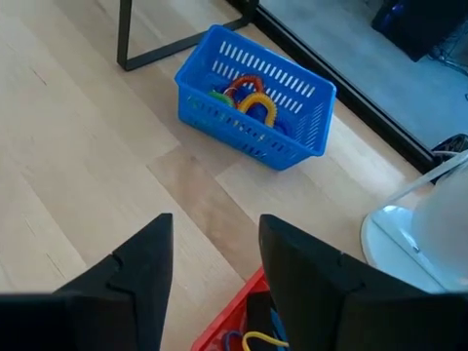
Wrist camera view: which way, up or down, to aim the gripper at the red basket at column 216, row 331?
Down.
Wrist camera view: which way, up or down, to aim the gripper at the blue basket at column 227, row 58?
Up.
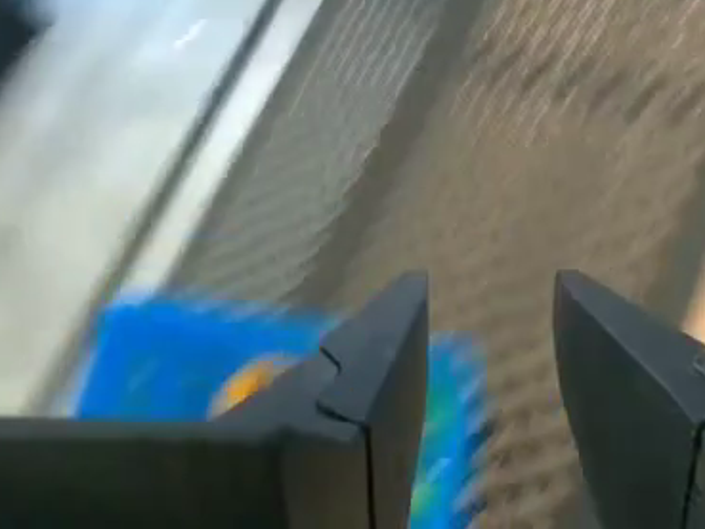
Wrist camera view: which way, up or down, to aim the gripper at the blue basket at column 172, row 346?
Down.
